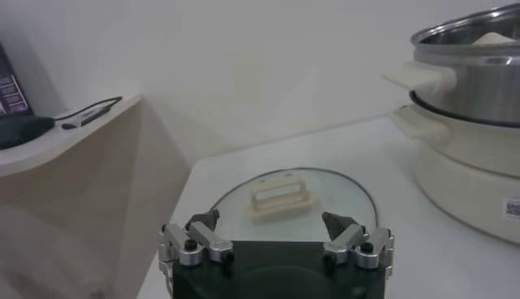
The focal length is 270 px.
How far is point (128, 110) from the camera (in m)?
0.65
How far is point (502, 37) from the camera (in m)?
0.34
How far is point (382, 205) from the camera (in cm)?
39.7
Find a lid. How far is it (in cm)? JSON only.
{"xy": [271, 210], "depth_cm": 40.0}
